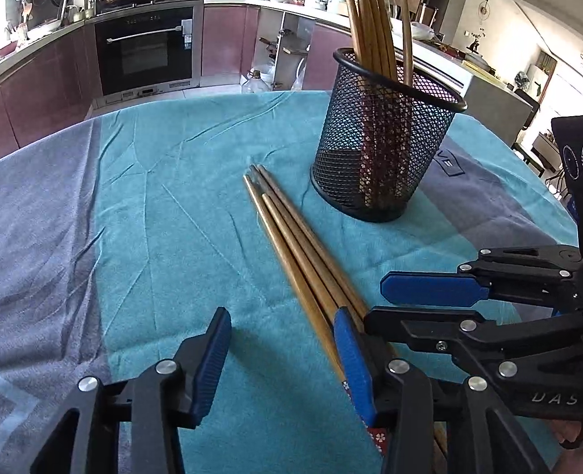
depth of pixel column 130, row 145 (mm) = 201
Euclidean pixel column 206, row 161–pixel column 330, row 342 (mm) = 160
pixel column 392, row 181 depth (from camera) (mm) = 170
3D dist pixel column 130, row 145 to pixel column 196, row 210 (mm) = 105
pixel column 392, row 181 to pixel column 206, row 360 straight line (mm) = 151
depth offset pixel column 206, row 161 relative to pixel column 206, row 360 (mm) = 122
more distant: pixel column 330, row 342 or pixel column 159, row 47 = pixel column 159, row 47
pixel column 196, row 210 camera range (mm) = 171
